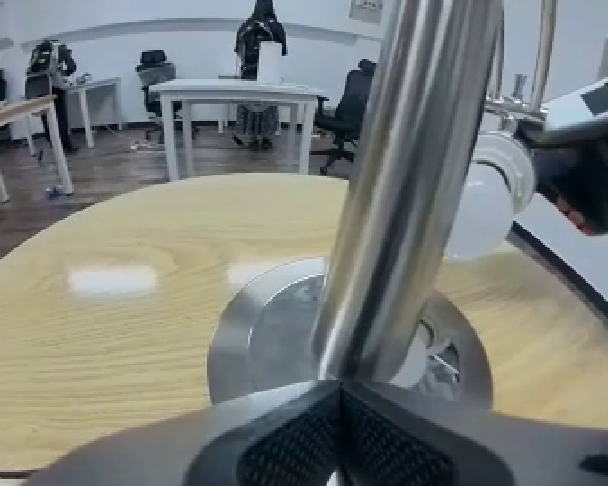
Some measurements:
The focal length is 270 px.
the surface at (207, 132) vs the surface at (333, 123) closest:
The surface at (333, 123)
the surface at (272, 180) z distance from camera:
0.38 meters
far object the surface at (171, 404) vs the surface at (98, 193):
The surface at (98, 193)
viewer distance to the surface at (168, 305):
0.19 meters
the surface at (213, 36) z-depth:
3.08 meters
